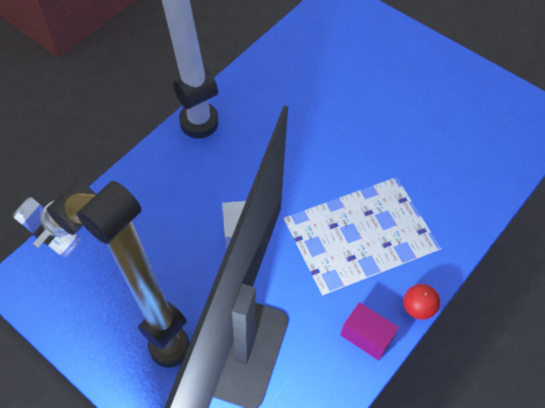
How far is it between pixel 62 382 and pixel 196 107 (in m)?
0.940

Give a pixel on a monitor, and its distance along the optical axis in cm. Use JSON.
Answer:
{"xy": [238, 304], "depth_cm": 118.6}

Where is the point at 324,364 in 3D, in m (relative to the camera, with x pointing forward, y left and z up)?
(1.424, -0.106, -0.331)

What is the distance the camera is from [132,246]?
105.1 cm

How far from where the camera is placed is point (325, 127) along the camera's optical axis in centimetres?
173.8

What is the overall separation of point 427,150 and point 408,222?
8.42 inches

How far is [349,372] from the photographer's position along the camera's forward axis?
1.416m

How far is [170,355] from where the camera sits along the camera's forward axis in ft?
4.551

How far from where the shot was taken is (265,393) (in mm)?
1380

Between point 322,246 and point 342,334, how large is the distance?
0.215 metres

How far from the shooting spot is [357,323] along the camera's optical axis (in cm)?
140.3

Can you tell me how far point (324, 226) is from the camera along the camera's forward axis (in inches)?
62.65

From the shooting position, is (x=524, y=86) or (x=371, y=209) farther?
(x=524, y=86)

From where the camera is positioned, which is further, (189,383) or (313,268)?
(313,268)

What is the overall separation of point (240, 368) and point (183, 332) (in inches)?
5.44

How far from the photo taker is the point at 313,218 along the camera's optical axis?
5.257ft

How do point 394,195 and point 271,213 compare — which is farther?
point 394,195

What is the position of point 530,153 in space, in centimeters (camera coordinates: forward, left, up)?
(171.3, -63.3, 12.4)

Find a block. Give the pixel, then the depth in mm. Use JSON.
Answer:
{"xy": [369, 331], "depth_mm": 1396}
